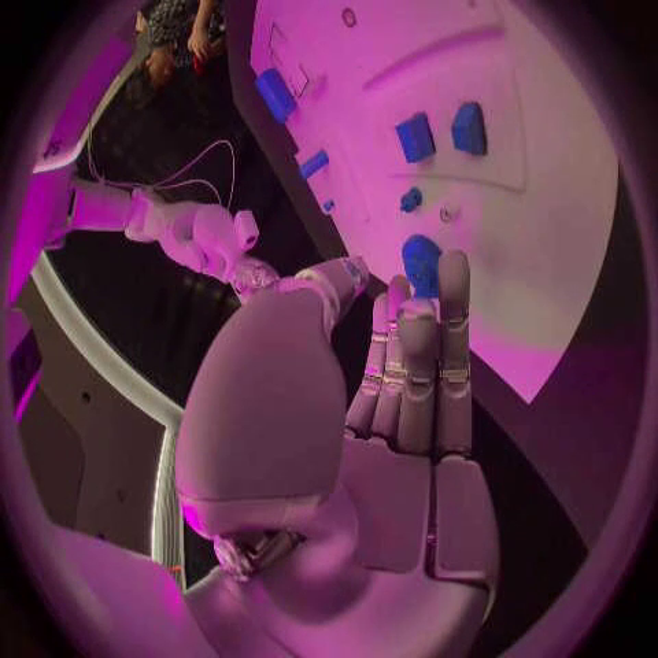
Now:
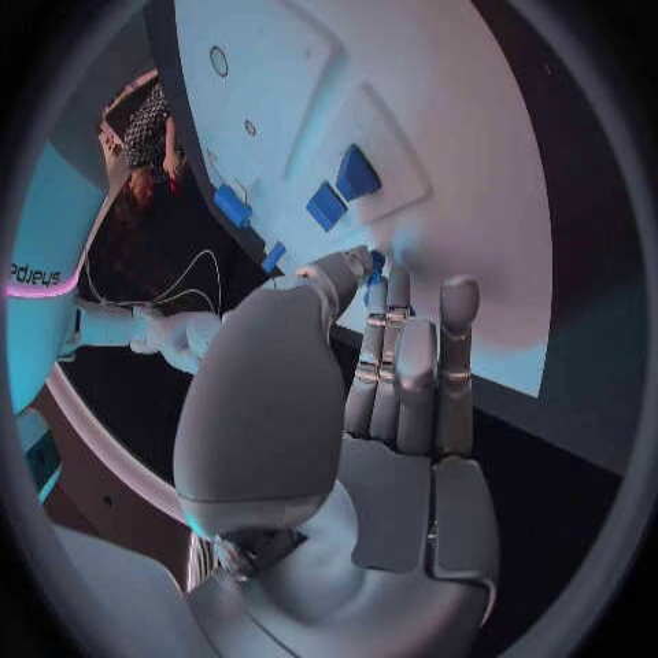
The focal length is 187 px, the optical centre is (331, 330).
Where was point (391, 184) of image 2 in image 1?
[495, 158]
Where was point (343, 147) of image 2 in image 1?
[464, 96]
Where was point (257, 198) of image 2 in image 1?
[313, 96]
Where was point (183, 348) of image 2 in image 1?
[185, 240]
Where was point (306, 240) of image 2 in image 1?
[360, 160]
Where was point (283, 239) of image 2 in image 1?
[329, 149]
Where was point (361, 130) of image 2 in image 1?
[491, 97]
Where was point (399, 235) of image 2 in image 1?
[475, 205]
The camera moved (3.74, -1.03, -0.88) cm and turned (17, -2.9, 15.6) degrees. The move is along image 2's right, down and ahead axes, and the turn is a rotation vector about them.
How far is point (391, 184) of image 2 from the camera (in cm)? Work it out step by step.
In image 1: (495, 158)
Lens distortion: too large to triangulate
Estimated depth ≈ 8.4 cm
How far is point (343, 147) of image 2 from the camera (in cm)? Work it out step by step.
In image 1: (464, 96)
Lens distortion: too large to triangulate
Estimated depth ≈ 8.4 cm
